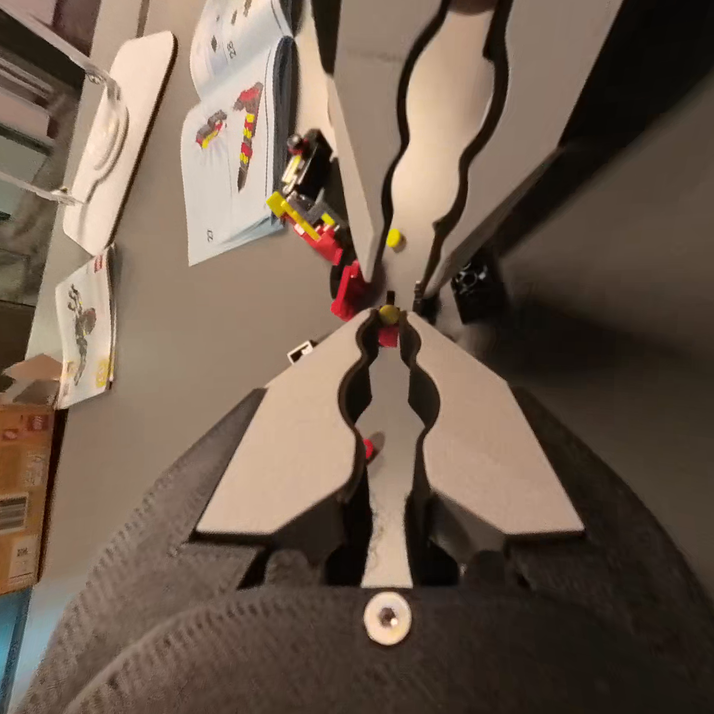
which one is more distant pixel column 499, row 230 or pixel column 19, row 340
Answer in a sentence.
It would be pixel column 19, row 340.
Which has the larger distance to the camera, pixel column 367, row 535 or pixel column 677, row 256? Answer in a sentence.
That's pixel column 367, row 535.
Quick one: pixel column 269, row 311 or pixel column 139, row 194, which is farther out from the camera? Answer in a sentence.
That's pixel column 139, row 194.
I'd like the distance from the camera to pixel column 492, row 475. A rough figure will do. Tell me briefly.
Roughly 0.07 m.
